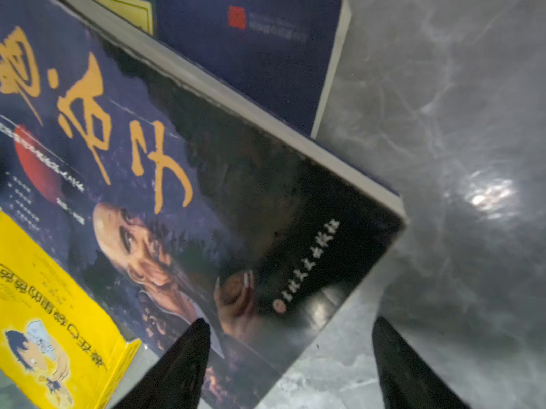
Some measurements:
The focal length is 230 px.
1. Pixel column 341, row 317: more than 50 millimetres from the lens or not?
yes
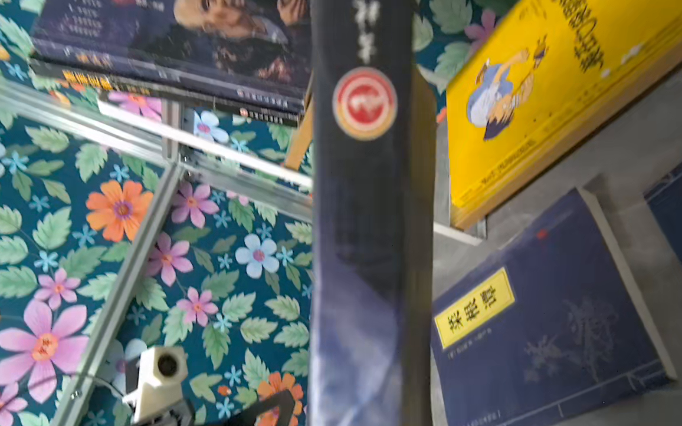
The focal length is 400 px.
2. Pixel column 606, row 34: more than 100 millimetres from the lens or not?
yes
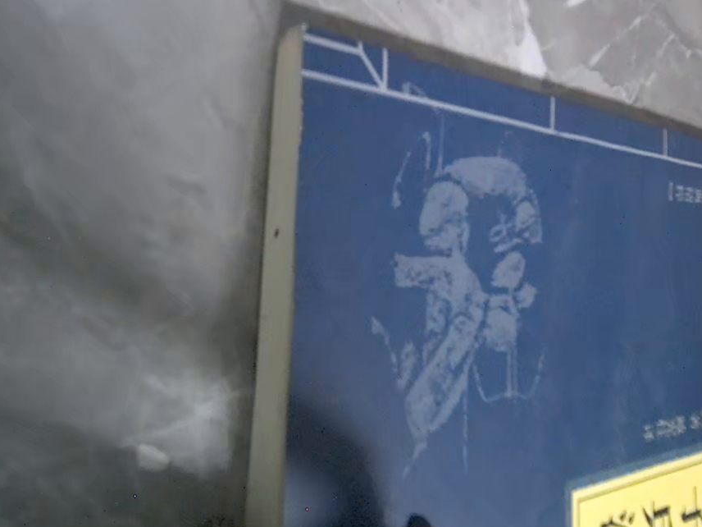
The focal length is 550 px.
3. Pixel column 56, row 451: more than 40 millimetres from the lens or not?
yes
